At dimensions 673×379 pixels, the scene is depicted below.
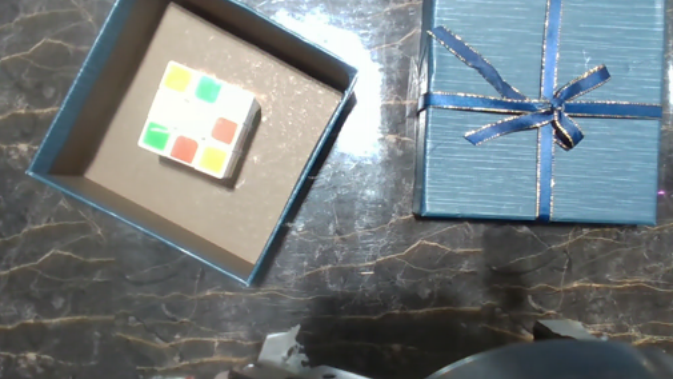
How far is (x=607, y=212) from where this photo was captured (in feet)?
1.31

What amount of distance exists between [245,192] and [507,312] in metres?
0.20

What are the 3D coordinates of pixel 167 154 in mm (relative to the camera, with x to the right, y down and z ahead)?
(-102, -21, 360)

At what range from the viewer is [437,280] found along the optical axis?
1.406 feet

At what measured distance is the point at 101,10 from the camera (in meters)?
0.42

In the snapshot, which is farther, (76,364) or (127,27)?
(76,364)

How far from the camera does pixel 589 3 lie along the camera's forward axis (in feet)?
1.30

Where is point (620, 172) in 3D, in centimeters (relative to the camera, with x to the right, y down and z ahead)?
(18.2, -1.1, 39.9)

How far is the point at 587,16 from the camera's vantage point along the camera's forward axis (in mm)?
397

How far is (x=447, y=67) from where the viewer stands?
0.40 m

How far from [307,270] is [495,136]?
15.6 centimetres

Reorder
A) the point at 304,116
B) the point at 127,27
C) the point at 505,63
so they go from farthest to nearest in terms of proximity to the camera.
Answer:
the point at 304,116, the point at 505,63, the point at 127,27

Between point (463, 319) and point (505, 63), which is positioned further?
point (463, 319)

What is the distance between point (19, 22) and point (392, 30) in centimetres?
26.0

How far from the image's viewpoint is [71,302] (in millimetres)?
418

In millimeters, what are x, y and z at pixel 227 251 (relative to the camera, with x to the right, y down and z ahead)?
(-76, 43, 417)

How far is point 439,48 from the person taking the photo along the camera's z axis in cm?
39.4

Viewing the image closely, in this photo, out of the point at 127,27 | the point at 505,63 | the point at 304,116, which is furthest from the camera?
the point at 304,116

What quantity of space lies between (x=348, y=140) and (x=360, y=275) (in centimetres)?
9.5

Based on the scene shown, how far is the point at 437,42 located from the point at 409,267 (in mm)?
154

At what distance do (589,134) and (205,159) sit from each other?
245 millimetres

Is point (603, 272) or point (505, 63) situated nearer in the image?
point (505, 63)

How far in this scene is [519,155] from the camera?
397 mm
